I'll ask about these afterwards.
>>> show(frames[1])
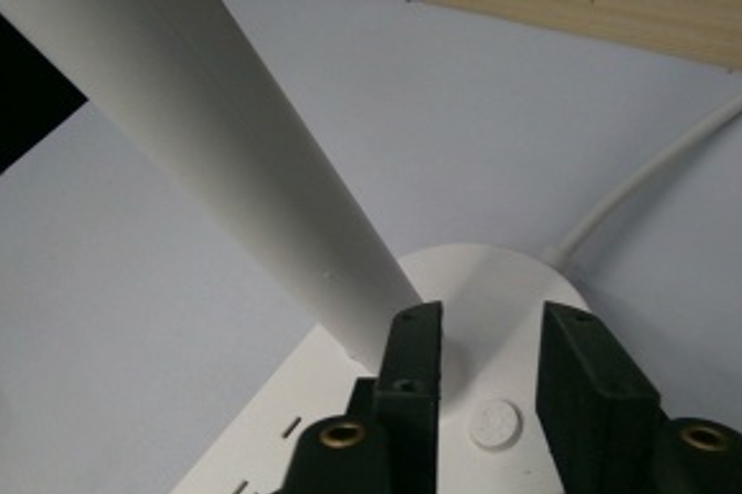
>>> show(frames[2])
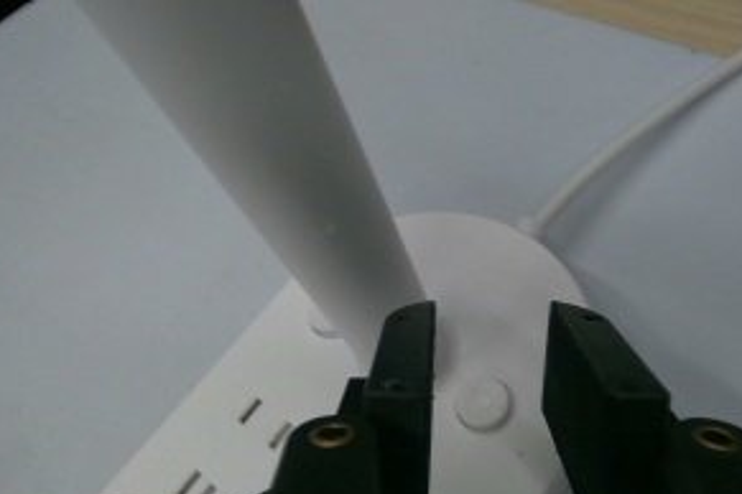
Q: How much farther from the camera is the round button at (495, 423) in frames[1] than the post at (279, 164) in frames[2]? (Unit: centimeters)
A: 7 centimetres
